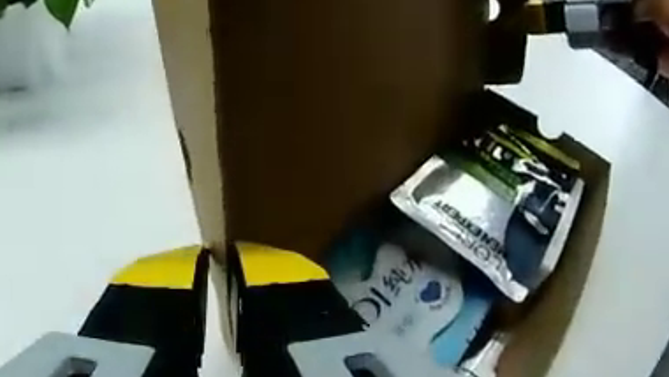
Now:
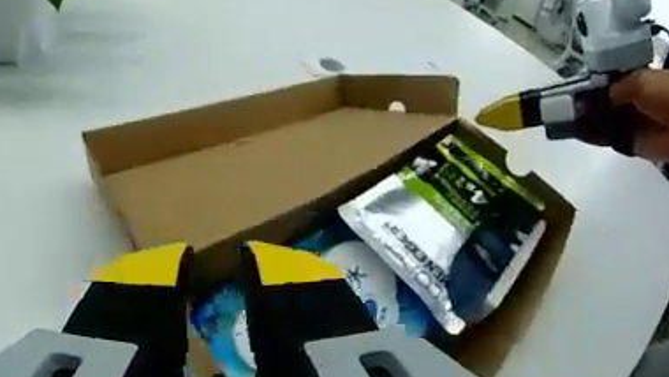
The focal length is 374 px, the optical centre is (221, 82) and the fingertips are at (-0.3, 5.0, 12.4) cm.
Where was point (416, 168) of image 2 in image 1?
[454, 144]
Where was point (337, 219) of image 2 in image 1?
[389, 205]
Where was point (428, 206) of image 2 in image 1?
[473, 180]
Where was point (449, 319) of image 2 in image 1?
[512, 288]
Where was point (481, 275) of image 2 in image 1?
[534, 241]
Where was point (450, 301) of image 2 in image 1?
[510, 270]
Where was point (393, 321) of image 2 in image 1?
[458, 299]
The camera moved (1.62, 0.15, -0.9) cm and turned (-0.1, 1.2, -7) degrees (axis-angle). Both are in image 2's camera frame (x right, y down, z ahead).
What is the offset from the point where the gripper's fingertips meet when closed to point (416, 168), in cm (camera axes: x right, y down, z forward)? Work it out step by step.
In image 1: (454, 144)
Lens distortion: too large to triangulate
Depth ≈ 25.8 cm
Right of the camera ≈ 15.3 cm
Down from the camera ≈ 6.7 cm
Offset = (right, down, depth) - fingertips = (15.3, 6.7, 25.8) - (-0.3, 5.0, 12.4) = (15.6, 1.7, 13.4) cm
Between the fingers? no
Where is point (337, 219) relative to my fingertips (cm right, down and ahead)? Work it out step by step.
In image 1: (389, 205)
Lens distortion: too large to triangulate
Depth ≈ 23.3 cm
Right of the camera ≈ 7.9 cm
Down from the camera ≈ 9.3 cm
Offset = (right, down, depth) - fingertips = (7.9, 9.3, 23.3) - (-0.3, 5.0, 12.4) = (8.2, 4.3, 10.9) cm
Between the fingers? no
